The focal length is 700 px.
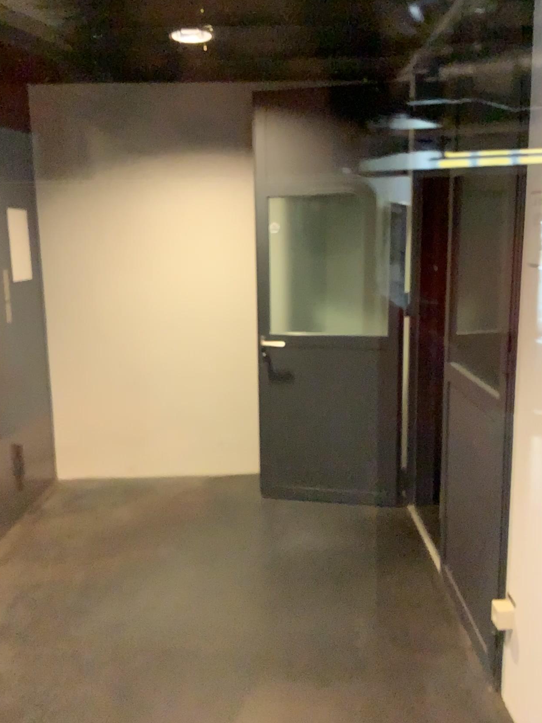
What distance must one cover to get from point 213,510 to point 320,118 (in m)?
2.40

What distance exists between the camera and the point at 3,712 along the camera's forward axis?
7.95 feet

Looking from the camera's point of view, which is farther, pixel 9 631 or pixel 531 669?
pixel 9 631

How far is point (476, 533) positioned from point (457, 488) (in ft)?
1.23

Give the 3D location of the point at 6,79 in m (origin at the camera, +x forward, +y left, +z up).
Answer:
(3.82, 1.44, 1.53)

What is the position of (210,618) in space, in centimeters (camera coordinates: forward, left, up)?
(299, 26, -110)

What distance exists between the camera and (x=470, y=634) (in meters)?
2.71

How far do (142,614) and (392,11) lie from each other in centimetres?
283

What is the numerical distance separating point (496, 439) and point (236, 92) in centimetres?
299

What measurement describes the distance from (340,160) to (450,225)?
123cm

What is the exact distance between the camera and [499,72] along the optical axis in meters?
2.28

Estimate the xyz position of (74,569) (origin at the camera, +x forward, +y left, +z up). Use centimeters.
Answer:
(350, 98, -104)

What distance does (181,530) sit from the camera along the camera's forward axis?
3.89 metres

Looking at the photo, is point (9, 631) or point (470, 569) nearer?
point (470, 569)

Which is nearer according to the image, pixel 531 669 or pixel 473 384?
pixel 531 669

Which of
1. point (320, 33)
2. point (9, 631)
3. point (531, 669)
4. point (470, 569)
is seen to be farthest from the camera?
point (320, 33)

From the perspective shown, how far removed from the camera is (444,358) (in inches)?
126

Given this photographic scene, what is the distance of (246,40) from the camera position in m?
3.41

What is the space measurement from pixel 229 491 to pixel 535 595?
8.91 ft

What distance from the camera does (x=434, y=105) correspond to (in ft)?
10.2

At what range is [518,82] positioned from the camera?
2.18 meters

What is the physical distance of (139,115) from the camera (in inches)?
175

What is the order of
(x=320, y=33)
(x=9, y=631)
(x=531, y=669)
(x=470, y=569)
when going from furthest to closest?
(x=320, y=33) > (x=9, y=631) > (x=470, y=569) > (x=531, y=669)
